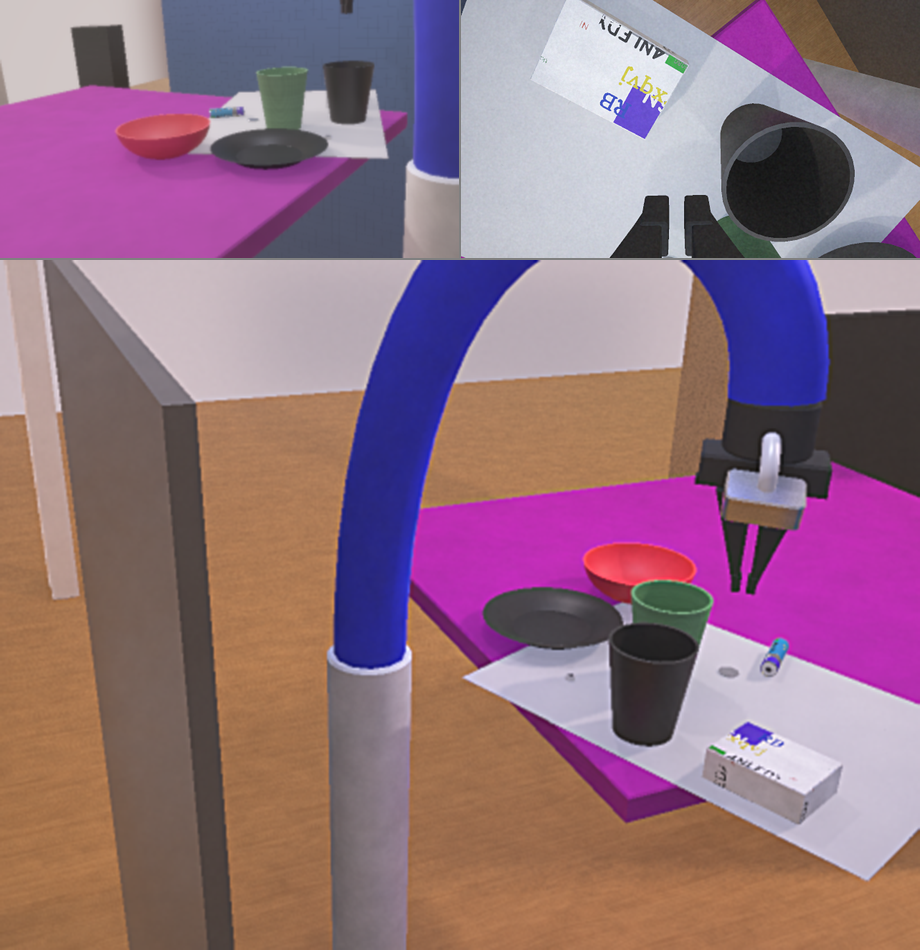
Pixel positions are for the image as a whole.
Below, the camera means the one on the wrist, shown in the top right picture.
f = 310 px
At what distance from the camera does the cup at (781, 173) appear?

264 mm.

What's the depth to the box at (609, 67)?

230 mm.

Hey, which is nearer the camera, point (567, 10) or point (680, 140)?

Point (567, 10).

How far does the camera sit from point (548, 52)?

224 mm.

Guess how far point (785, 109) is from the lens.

281 mm.

